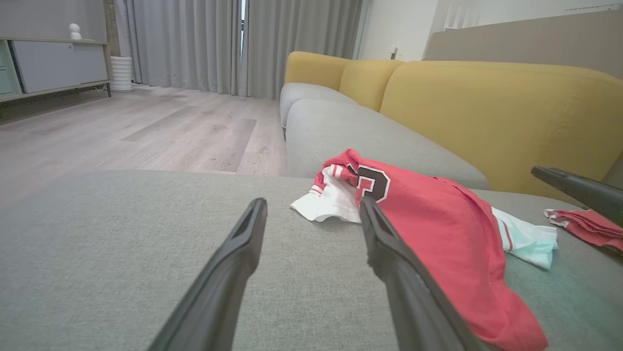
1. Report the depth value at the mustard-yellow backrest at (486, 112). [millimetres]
781 millimetres
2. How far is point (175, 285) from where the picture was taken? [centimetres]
19.4 centimetres
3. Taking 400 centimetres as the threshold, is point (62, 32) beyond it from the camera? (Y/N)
N
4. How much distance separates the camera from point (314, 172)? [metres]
0.622 metres
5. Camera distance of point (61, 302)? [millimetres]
167 millimetres
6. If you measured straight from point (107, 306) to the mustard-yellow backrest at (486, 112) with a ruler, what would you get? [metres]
1.016 metres
